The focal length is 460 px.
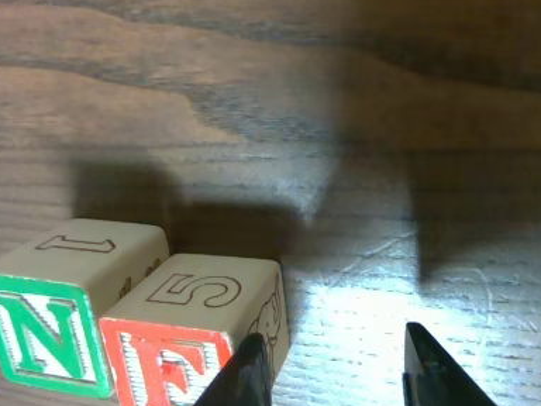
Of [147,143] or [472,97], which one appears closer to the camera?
[472,97]

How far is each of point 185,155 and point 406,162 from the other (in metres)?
0.053

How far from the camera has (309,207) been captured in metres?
0.107

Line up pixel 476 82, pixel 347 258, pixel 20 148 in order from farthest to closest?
1. pixel 20 148
2. pixel 347 258
3. pixel 476 82

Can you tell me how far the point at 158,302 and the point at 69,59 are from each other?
6.2 cm

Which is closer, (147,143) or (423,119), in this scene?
(423,119)

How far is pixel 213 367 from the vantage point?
3.69 inches

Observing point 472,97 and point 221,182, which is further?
point 221,182

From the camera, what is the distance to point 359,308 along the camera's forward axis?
11.2cm

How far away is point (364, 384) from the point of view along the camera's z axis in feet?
0.392

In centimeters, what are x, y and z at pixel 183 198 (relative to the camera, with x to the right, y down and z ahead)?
(-2.1, -0.1, 11.8)

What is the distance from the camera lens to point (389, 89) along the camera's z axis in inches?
3.61

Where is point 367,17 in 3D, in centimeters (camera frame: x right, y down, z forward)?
(1.9, -3.7, 8.8)

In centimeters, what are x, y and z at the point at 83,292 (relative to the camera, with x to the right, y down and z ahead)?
(-3.8, 1.8, 9.8)

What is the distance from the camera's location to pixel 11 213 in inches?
5.49

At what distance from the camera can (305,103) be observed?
0.324 feet

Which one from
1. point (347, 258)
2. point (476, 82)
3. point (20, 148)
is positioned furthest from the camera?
point (20, 148)

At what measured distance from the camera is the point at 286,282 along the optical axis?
4.58 inches

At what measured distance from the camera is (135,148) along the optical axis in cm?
11.8

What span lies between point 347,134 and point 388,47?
2.0 cm

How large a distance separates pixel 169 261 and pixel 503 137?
83 mm

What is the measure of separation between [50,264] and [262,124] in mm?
56
